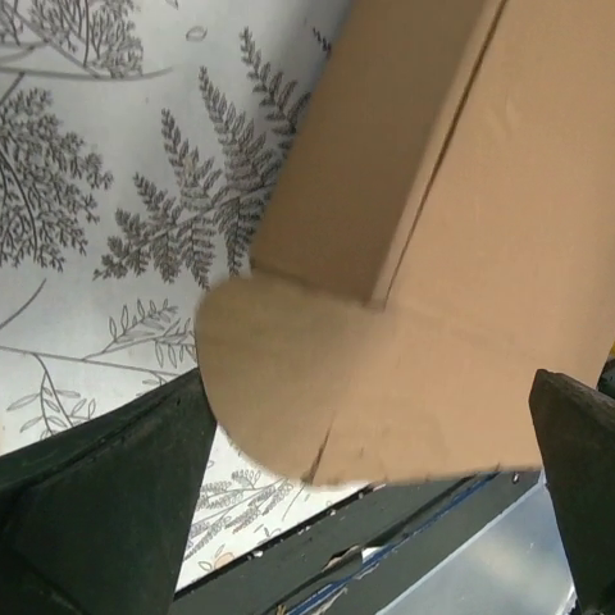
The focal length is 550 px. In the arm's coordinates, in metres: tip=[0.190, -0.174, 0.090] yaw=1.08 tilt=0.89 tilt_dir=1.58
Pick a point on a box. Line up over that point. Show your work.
Box: at (474, 197)
Where the gripper would land: (332, 358)
Gap right in the picture ≈ 0.063 m
Gap up in the picture ≈ 0.035 m
Picture right, in the arm's axes = (cos(yaw), sin(yaw)) = (cos(1.08), sin(1.08)) = (0.471, 0.882)
Picture up, in the arm's axes = (-sin(yaw), cos(yaw)) = (-0.882, 0.471)
Move = gap right · picture right + gap up · picture up = 0.063 · (0.471, 0.882) + 0.035 · (-0.882, 0.471) = (-0.001, 0.072) m
Goal = tip + move = (0.190, -0.174) + (-0.001, 0.072) = (0.189, -0.102) m
Length of the move = √((-0.001)² + 0.072²) = 0.072 m
Lined up already (within 0.02 m)? 0.072 ≥ 0.02, so no
